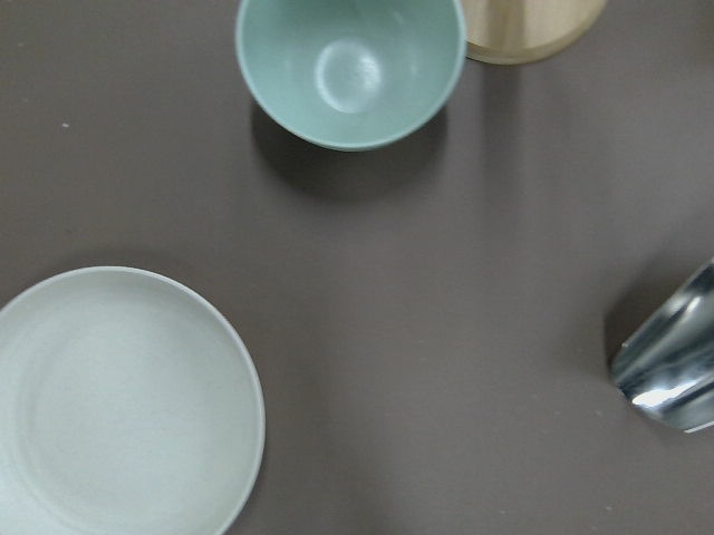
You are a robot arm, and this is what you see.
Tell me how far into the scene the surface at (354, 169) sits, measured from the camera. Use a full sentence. Looking through the camera, the surface at (354, 169) is about 36 centimetres away.
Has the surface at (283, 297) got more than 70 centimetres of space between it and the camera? no
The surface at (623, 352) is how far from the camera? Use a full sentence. In this image, the depth of the surface at (623, 352) is roughly 34 centimetres.
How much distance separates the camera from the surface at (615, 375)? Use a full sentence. The distance from the camera to the surface at (615, 375) comes out to 34 centimetres.
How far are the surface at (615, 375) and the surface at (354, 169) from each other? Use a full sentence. The segment joining the surface at (615, 375) and the surface at (354, 169) has a length of 22 centimetres.
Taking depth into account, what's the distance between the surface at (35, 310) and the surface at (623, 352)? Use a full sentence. Between the surface at (35, 310) and the surface at (623, 352), the distance is 39 centimetres.
